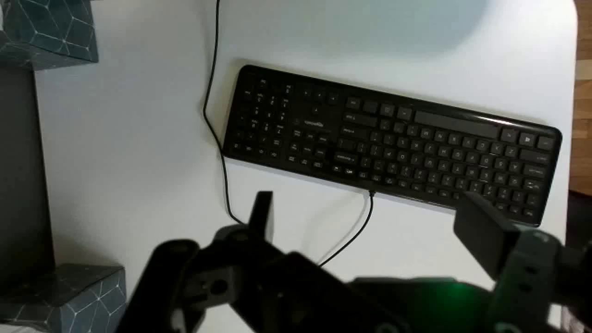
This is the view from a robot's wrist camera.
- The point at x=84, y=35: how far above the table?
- 1 inch.
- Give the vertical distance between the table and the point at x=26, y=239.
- 2 inches.
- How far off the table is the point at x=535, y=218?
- 1 inch.
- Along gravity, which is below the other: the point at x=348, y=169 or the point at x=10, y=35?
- The point at x=348, y=169.
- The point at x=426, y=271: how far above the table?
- 0 inches.
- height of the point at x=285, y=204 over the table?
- 0 inches.
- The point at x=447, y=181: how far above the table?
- 1 inch.
